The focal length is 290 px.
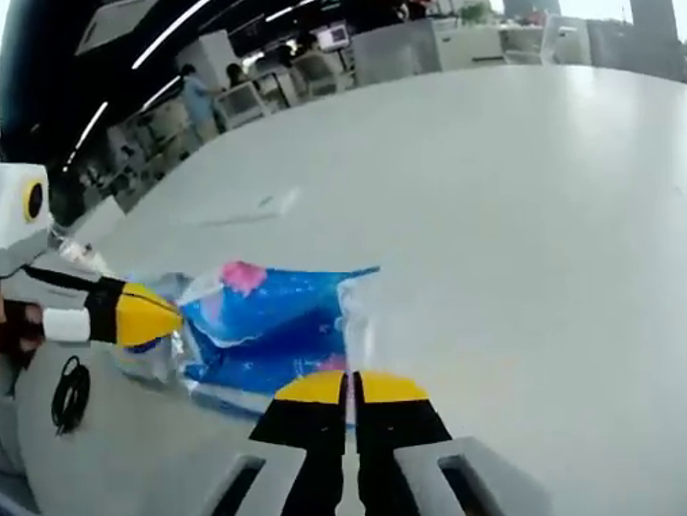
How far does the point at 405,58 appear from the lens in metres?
1.071

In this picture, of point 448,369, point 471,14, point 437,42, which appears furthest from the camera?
point 471,14

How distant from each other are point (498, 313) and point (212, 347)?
180 millimetres

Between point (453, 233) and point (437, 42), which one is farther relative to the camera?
point (437, 42)

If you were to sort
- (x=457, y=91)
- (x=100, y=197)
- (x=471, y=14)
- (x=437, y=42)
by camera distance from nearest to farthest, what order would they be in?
(x=457, y=91) < (x=437, y=42) < (x=471, y=14) < (x=100, y=197)

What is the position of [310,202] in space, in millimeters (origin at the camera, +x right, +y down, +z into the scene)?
(-37, -62, 316)

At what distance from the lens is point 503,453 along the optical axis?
0.311 ft

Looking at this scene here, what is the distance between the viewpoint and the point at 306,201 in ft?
1.052

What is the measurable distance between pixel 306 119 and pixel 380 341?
0.614m

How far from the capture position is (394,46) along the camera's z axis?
1060 millimetres

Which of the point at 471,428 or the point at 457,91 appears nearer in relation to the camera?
the point at 471,428

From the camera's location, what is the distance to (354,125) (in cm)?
46.8

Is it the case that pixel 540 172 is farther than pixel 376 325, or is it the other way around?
pixel 540 172

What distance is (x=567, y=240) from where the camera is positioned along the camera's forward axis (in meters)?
0.159

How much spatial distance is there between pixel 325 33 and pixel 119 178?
404.1cm

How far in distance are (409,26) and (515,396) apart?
4.690 feet

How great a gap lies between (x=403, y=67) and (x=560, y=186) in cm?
122.4

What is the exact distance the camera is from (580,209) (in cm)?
17.0

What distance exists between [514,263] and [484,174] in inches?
4.62

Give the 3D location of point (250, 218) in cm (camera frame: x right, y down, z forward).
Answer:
(-11.5, -4.8, 34.0)

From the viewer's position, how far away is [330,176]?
346 millimetres

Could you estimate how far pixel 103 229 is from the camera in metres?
1.545

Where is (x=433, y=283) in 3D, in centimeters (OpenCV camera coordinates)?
(5.9, 1.7, 18.2)
